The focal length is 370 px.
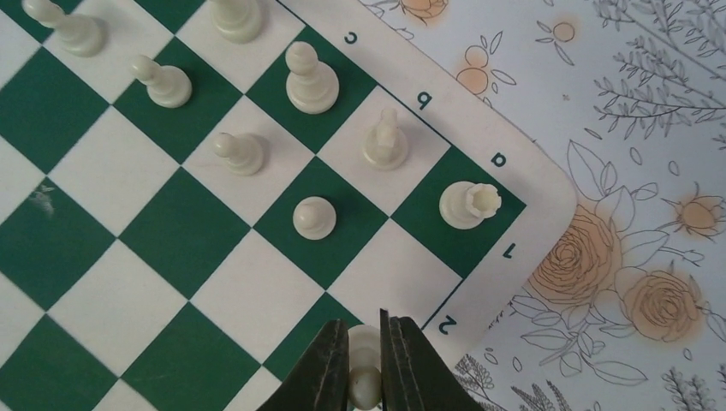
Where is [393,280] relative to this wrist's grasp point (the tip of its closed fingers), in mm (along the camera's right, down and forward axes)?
(9, -7, 44)

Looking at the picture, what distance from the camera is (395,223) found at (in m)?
0.140

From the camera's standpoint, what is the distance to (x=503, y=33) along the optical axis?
0.146m

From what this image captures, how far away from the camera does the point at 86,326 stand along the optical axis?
13.8 centimetres

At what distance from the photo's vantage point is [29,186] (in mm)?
141

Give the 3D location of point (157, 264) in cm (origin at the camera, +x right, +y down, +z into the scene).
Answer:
(-7.9, 2.1, 14.0)

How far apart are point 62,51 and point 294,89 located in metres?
0.096

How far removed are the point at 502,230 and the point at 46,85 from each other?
18.6 cm

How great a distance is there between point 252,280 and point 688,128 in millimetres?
181

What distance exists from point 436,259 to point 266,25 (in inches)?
4.45

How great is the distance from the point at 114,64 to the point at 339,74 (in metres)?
0.089

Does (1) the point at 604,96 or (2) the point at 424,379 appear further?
(1) the point at 604,96

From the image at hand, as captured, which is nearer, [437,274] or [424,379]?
[424,379]

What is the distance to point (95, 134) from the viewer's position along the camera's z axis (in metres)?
0.142

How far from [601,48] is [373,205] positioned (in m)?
0.111

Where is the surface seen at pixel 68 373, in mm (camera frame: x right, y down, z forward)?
(-111, 62, 136)

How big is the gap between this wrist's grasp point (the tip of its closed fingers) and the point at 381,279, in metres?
0.045

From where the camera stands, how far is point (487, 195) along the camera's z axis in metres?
0.113

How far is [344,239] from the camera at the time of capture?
140 mm

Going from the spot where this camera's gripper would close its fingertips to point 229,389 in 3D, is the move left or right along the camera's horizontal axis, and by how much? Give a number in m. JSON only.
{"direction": "left", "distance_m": 0.053}

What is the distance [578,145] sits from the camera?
0.472 feet

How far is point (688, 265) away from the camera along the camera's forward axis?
0.142 meters

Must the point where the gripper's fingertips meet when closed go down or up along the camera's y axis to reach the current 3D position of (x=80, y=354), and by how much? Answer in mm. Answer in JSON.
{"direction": "down", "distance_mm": 21}

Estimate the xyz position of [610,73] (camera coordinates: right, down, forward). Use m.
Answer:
(0.098, -0.054, 0.145)

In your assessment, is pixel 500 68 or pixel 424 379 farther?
pixel 500 68
